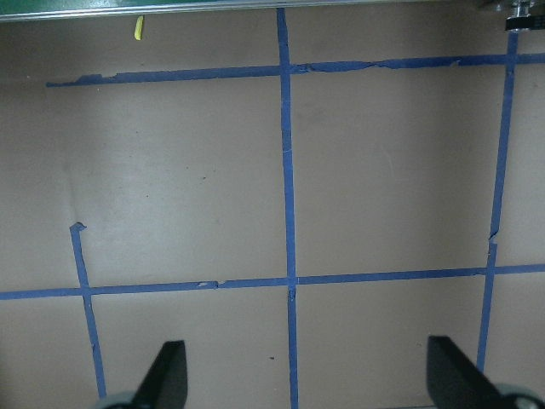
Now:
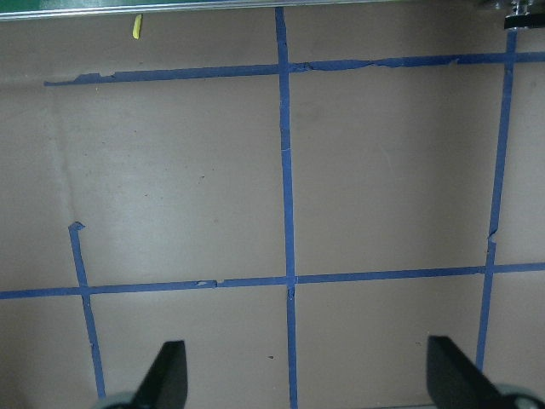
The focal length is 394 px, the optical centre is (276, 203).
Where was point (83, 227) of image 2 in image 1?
[84, 227]
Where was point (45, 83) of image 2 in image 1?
[47, 84]
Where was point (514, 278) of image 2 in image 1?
[515, 279]
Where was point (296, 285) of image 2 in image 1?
[297, 285]
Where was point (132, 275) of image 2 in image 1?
[133, 276]
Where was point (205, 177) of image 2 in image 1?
[206, 178]
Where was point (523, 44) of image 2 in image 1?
[524, 46]
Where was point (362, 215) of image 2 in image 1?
[363, 216]
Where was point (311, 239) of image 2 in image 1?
[312, 240]
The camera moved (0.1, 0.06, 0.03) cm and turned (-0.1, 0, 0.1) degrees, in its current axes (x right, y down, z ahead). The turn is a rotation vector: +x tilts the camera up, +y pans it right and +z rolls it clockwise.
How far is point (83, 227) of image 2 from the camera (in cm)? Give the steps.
In image 1: (84, 227)
Lens distortion: small
Without the rotation = (84, 227) rotated by (0.1, 0, -0.1) degrees = (84, 227)
Parallax in x = 84 - 83 = 1 px, too small to triangulate
Depth by eye ≈ 46.8 cm
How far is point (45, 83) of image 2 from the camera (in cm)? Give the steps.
In image 1: (47, 84)
Lens distortion: small
Without the rotation = (47, 84) rotated by (0.1, 0, -0.1) degrees = (47, 84)
Parallax in x = 47 - 45 = 2 px, too small to triangulate
Depth by eye ≈ 42.5 cm
